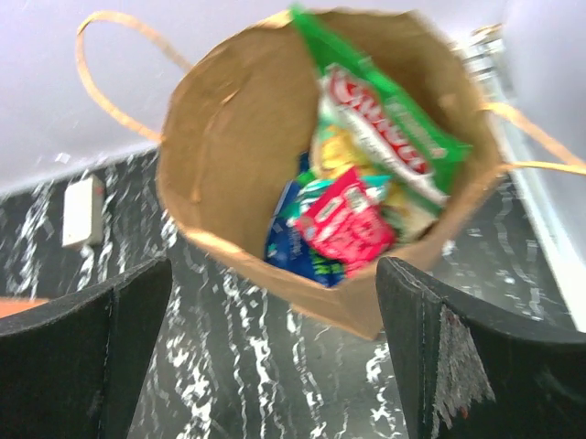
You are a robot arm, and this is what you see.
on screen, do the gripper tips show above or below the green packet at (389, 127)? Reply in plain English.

The gripper tips appear below the green packet at (389, 127) in the picture.

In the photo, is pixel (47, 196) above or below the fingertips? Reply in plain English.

In the photo, pixel (47, 196) is above the fingertips.

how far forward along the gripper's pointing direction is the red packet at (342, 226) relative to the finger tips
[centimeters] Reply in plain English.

13.5 cm ahead.

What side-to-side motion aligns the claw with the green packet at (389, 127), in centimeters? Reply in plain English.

9.1 cm right, roughly.

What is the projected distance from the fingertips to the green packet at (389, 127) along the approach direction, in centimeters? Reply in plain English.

Around 16.8 cm to go.

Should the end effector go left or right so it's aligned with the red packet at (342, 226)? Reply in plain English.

Hmm, right.

